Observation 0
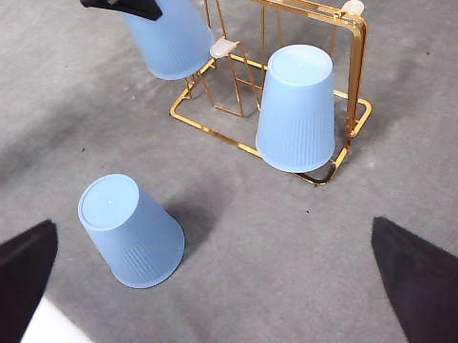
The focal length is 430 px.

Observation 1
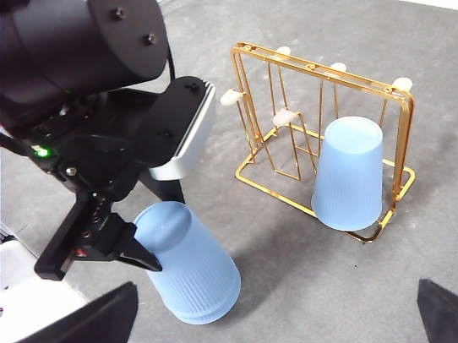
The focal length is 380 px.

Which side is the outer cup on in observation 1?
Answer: right
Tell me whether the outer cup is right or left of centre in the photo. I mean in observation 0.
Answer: left
